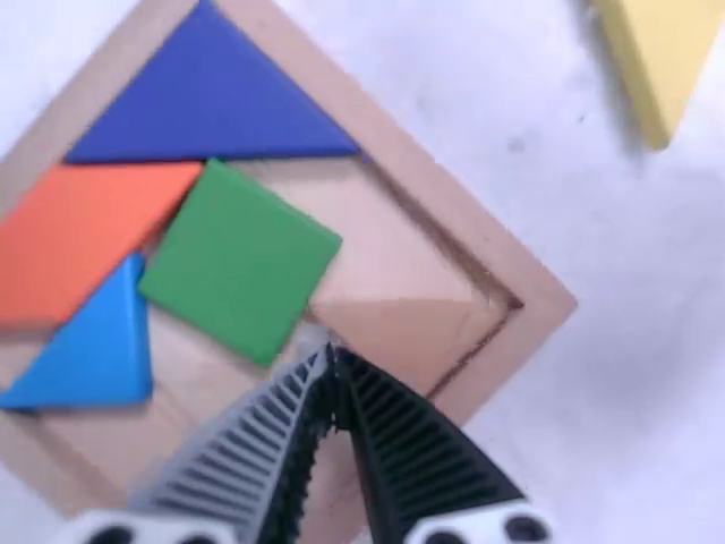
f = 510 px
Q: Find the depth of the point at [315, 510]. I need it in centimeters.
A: 12.8 centimeters
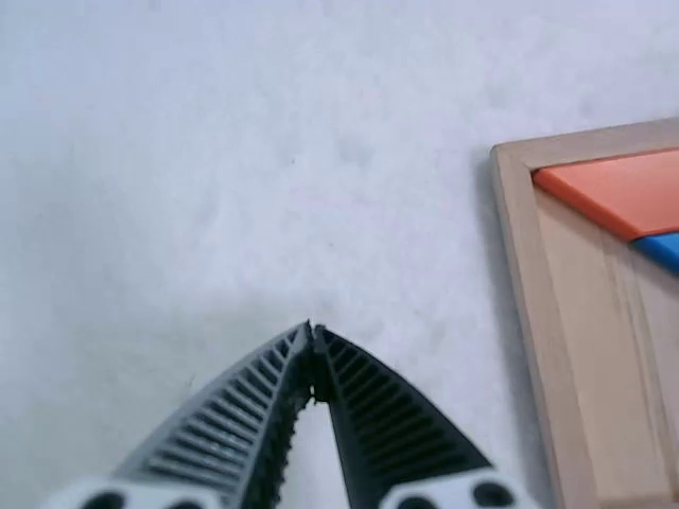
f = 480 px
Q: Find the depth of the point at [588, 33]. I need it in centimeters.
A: 15.9 centimeters
